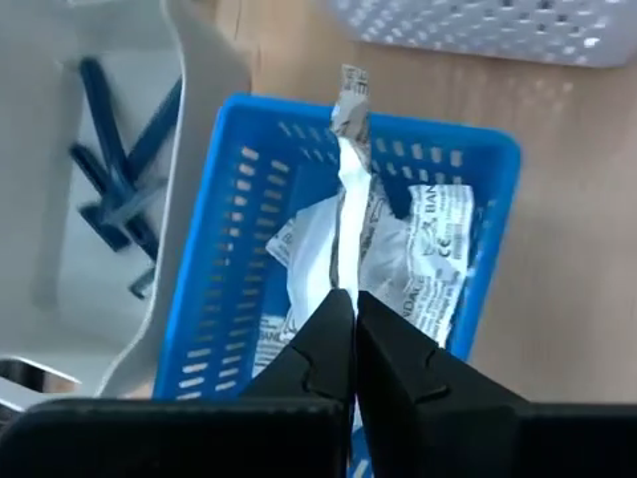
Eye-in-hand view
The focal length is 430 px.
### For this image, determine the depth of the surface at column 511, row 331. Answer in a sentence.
The distance between the camera and the surface at column 511, row 331 comes out to 0.18 meters.

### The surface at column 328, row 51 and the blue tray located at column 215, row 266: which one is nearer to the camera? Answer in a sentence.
When the surface at column 328, row 51 and the blue tray located at column 215, row 266 are compared by distance to the camera, the closer is the blue tray located at column 215, row 266.

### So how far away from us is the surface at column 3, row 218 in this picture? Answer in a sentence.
Seen from the camera, the surface at column 3, row 218 lies at a depth of 0.24 meters.

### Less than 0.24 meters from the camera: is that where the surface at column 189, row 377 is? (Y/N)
Y

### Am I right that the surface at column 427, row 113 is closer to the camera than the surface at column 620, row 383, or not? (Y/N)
N

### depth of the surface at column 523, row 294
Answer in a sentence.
Measured from the camera, the surface at column 523, row 294 is 0.18 meters away.

